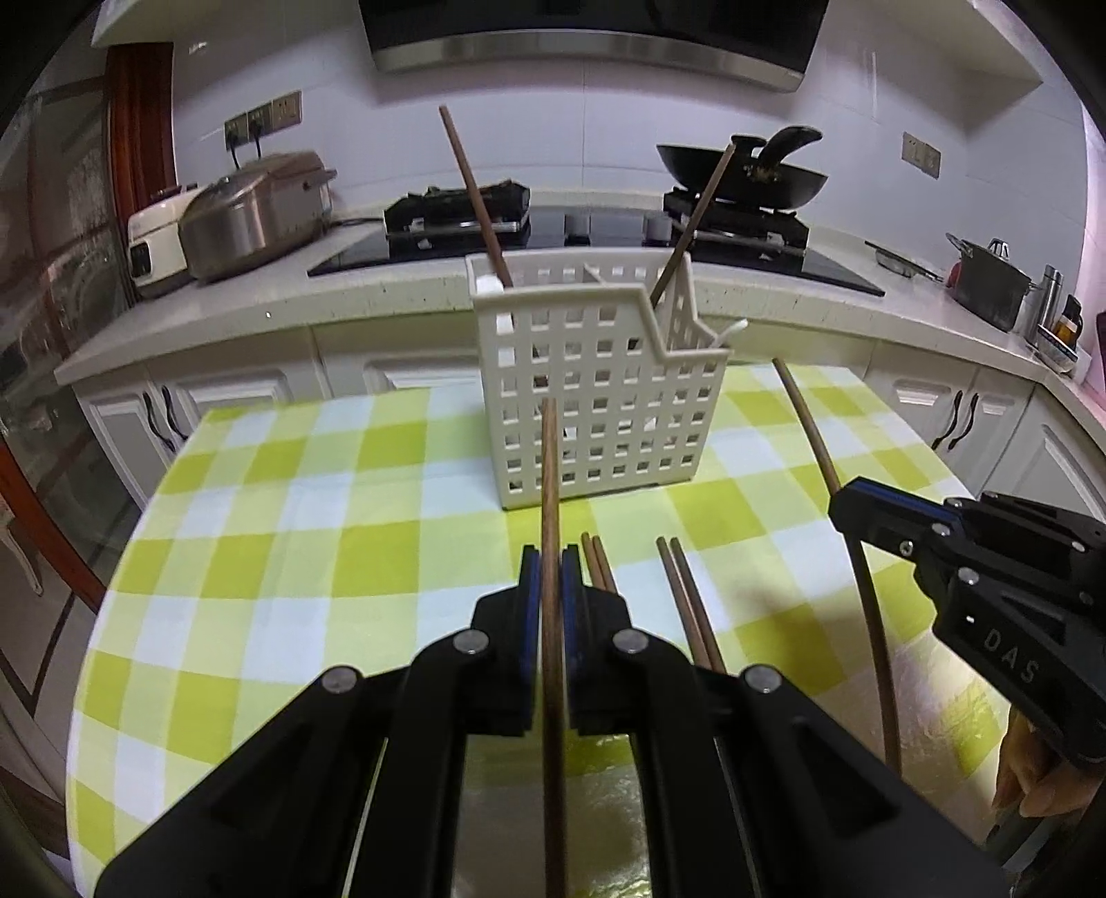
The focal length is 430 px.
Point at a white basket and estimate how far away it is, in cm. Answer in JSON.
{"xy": [631, 378], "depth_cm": 23.2}
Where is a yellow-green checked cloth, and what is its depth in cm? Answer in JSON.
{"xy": [301, 541], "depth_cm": 25.4}
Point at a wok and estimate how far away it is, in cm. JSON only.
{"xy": [758, 182], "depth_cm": 47.2}
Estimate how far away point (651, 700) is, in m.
0.064
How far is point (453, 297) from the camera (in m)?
0.404
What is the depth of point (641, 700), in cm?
6.8
